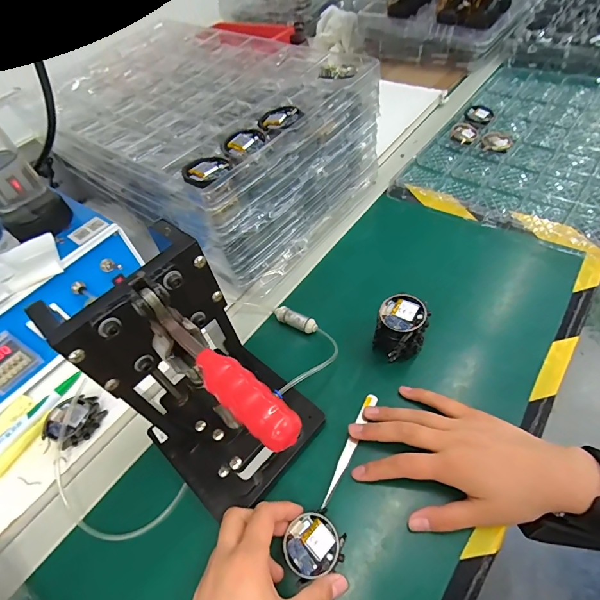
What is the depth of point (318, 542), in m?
0.298
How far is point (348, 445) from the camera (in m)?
0.345
